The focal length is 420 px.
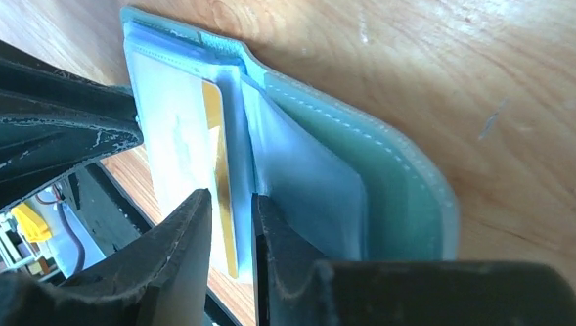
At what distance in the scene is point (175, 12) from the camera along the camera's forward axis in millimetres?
147

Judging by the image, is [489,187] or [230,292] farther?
[230,292]

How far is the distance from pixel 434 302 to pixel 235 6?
110 mm

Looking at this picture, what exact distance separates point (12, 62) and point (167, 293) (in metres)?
0.136

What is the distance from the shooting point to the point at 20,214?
73.7 centimetres

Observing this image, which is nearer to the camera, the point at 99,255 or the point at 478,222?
the point at 478,222

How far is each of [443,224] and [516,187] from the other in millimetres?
17

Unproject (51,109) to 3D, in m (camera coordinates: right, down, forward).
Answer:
(-0.095, -0.021, 0.158)

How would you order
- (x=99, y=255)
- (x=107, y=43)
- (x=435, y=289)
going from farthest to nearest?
1. (x=99, y=255)
2. (x=107, y=43)
3. (x=435, y=289)

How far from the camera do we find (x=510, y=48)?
0.255ft

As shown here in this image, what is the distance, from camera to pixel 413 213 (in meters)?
0.100

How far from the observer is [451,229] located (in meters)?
0.100

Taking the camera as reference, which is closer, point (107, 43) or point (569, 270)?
point (569, 270)

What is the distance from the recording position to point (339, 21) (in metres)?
0.100

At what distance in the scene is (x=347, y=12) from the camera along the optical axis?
0.321ft

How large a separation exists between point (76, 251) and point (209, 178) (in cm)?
49.5

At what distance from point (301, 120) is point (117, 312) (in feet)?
0.243

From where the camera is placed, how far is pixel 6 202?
17.3 cm

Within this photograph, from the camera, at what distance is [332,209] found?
11.2cm

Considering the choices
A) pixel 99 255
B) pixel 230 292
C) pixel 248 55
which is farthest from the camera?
pixel 99 255

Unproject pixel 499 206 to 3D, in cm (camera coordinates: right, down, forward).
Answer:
(4.4, 0.9, 9.3)

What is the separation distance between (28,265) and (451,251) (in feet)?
16.271

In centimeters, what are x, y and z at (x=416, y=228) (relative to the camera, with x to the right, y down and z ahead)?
(2.9, 1.5, 10.0)
